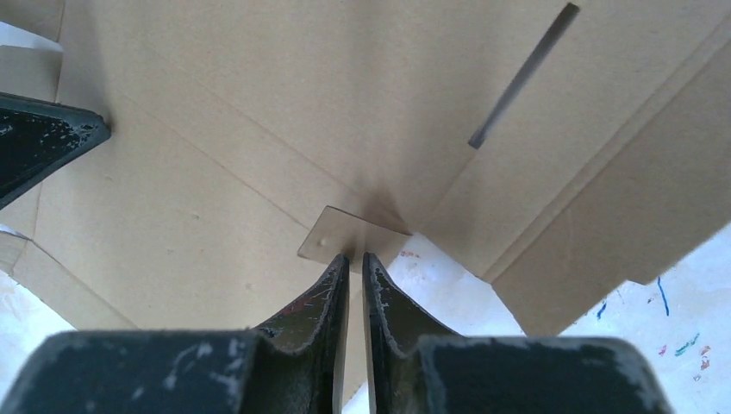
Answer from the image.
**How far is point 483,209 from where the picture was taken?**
The depth is 14.0 cm.

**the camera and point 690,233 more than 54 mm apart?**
yep

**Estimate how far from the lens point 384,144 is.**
Around 14.5 cm.

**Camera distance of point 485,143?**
Maybe 13.3 cm.

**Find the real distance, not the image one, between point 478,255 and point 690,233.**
Approximately 6.7 cm.

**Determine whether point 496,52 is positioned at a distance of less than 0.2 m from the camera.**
yep

